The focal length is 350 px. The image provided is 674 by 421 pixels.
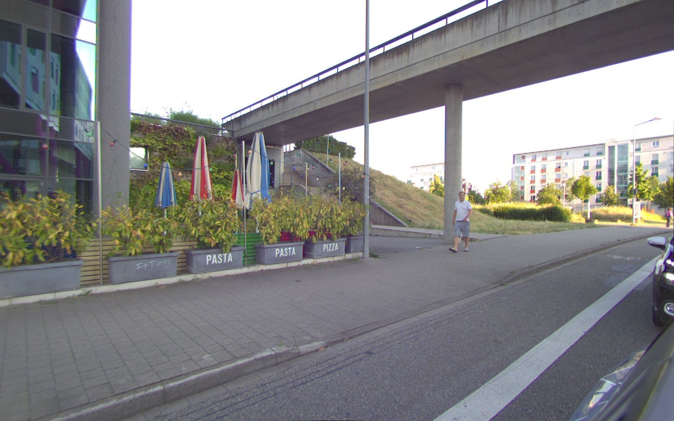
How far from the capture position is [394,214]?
67.6ft

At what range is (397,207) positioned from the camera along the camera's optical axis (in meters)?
22.6

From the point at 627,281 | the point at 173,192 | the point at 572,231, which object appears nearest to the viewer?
the point at 627,281

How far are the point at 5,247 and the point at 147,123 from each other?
50.2 ft

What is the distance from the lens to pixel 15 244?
4.69 m

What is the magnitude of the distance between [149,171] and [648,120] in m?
37.9

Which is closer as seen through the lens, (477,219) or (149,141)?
(149,141)

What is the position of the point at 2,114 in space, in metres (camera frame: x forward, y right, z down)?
(10.96, -10.39, -2.79)

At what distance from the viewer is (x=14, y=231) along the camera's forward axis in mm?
4770

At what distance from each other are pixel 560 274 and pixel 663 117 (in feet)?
103

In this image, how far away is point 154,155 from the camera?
1852 centimetres

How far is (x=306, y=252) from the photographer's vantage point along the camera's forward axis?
843cm

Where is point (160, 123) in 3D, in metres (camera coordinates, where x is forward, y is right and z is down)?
(22.20, -10.96, -5.10)

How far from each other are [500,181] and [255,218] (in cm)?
7334

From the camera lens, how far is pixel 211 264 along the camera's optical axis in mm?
6498

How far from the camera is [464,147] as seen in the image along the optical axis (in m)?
12.6

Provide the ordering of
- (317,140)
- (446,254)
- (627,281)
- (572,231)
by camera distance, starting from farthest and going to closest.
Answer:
1. (317,140)
2. (572,231)
3. (446,254)
4. (627,281)

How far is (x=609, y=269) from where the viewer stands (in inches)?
318

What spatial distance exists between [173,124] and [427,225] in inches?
596

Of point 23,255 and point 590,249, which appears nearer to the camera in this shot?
point 23,255

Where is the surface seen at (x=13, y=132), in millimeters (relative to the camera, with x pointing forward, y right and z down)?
(11134, -10175, -2277)

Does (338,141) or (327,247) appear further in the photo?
(338,141)

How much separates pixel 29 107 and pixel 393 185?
22676 mm
